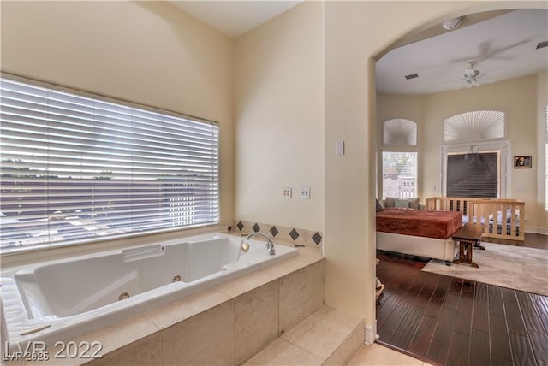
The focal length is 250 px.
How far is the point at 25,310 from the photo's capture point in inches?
48.3

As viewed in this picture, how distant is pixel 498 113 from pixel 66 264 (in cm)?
835

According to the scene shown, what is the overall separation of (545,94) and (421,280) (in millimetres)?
5406

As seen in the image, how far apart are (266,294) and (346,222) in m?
0.88

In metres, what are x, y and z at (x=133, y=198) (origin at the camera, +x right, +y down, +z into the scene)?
(-1.33, 0.15, 2.33)

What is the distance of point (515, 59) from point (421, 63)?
1704mm

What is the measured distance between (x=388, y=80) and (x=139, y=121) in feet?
17.9

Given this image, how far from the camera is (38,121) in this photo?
1808mm

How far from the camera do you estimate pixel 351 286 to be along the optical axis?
6.63 ft

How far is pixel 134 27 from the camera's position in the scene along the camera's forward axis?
228 cm

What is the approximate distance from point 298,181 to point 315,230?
520 mm

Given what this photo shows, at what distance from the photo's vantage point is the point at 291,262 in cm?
199

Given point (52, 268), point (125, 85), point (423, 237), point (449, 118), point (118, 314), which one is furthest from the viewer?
point (449, 118)

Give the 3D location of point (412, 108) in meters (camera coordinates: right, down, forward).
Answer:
(3.82, -2.07, 6.84)

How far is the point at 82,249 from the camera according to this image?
6.61ft

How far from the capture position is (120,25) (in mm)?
2193

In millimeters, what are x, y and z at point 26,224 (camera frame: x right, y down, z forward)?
(-1775, 298, 1777)

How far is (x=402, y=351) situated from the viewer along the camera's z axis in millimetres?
1800

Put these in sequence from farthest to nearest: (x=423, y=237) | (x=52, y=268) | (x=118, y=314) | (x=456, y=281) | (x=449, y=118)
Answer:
(x=449, y=118), (x=423, y=237), (x=456, y=281), (x=52, y=268), (x=118, y=314)

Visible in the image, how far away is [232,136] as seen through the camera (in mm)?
3162

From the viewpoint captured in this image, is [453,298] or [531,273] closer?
[453,298]

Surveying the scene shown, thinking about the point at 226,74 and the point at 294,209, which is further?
the point at 226,74
